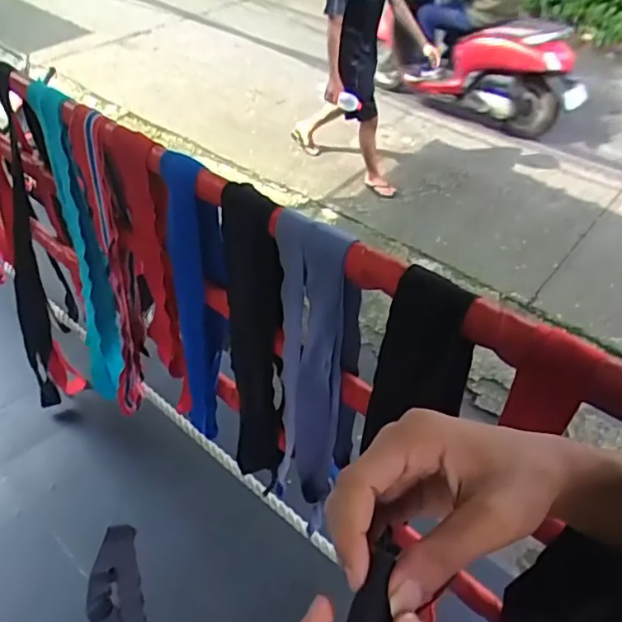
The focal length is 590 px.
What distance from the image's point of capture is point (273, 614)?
1327 millimetres

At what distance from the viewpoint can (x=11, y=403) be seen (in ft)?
5.889

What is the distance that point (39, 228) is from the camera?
1532mm

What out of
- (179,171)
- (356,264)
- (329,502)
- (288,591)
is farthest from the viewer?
(288,591)

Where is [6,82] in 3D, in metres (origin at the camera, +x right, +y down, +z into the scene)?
(-0.594, -0.445, 1.142)

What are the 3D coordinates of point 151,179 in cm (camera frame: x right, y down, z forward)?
(-24.2, -19.9, 88.8)

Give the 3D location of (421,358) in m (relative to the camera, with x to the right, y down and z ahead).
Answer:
(0.117, 0.050, 0.618)

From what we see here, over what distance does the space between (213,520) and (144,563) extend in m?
0.201

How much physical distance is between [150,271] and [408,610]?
0.886m

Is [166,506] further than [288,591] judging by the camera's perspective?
Yes

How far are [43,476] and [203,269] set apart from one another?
109.5 centimetres

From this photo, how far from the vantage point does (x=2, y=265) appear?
1863mm

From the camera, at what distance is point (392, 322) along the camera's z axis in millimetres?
606

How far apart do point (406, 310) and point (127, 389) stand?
37.96 inches

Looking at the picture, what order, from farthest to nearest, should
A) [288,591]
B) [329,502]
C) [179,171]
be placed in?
1. [288,591]
2. [179,171]
3. [329,502]

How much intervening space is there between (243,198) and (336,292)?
0.613ft

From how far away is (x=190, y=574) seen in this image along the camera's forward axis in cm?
141.9

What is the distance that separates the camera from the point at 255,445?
1056 millimetres

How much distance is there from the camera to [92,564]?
4.769 ft

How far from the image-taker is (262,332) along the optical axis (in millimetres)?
885

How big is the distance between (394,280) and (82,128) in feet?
2.106

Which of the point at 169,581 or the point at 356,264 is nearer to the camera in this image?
the point at 356,264

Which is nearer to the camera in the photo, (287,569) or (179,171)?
(179,171)
